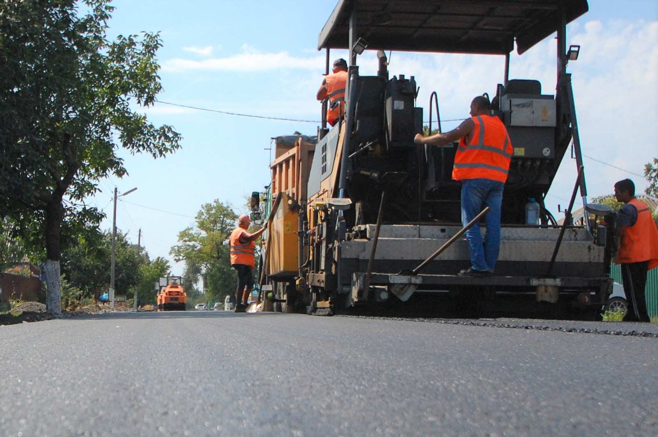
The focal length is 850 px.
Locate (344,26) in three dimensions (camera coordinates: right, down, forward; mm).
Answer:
(178, -2172, 9602)

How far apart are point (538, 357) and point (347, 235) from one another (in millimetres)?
4816

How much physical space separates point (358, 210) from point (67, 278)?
49.4m

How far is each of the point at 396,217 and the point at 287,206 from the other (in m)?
2.63

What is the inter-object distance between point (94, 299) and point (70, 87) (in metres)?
40.3

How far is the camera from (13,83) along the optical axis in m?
14.2

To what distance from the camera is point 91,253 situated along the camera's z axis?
17688mm

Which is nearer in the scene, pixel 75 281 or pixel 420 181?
pixel 420 181

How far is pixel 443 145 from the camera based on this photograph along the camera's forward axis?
7883 millimetres

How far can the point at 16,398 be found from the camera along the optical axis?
264 cm

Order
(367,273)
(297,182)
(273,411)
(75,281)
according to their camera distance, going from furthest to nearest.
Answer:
(75,281) → (297,182) → (367,273) → (273,411)

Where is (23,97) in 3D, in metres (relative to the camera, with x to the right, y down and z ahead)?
(-5.11, -2.02, 14.23)

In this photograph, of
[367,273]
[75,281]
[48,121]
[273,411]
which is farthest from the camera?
[75,281]

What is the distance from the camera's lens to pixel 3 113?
1359 cm

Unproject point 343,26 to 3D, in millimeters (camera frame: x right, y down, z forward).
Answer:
(165, -2169, 9609)

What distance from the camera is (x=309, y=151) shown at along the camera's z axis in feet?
39.6

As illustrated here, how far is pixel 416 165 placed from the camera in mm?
9070

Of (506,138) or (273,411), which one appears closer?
(273,411)

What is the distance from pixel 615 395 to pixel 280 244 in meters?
9.30

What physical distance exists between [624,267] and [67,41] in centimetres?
1104

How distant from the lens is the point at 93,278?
186 ft

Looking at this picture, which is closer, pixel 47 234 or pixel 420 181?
pixel 420 181

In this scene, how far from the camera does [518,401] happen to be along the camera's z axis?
2.48 metres
